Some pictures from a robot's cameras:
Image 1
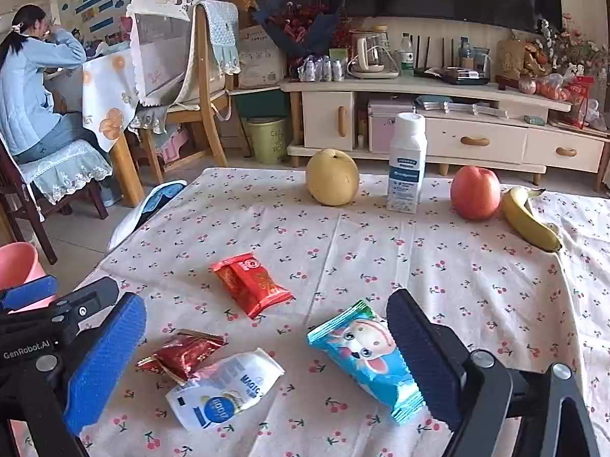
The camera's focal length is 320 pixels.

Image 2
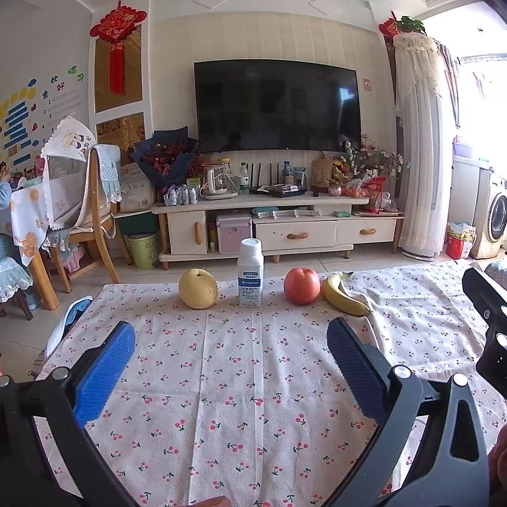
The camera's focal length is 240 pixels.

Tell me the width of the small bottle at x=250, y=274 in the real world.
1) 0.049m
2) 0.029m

1) 0.049m

